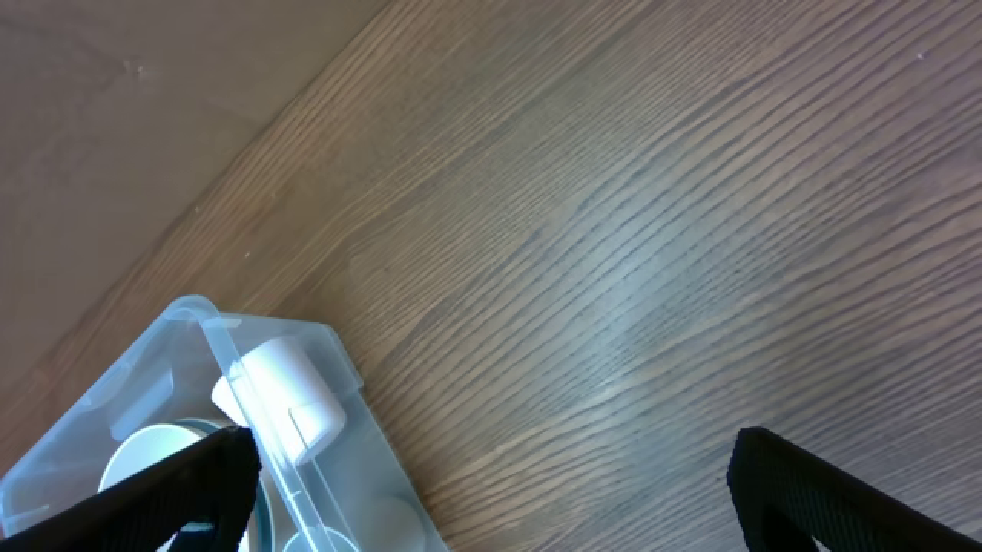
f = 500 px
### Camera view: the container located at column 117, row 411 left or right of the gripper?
left

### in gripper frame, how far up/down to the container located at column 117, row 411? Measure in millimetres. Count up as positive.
-190

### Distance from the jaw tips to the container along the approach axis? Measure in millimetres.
236

